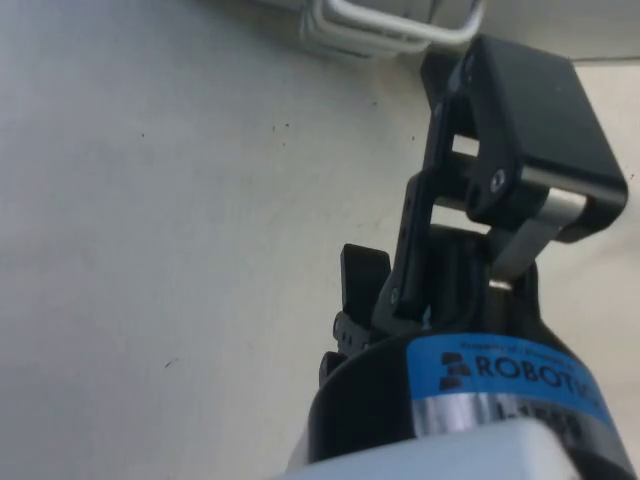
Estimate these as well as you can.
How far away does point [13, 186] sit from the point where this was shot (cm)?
54.9 centimeters
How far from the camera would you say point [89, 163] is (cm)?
54.8 centimeters
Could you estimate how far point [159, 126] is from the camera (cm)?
54.4 centimeters
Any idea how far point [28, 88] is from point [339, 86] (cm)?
26.9 centimeters
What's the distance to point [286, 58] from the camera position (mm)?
535 millimeters
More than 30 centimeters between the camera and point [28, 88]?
Yes
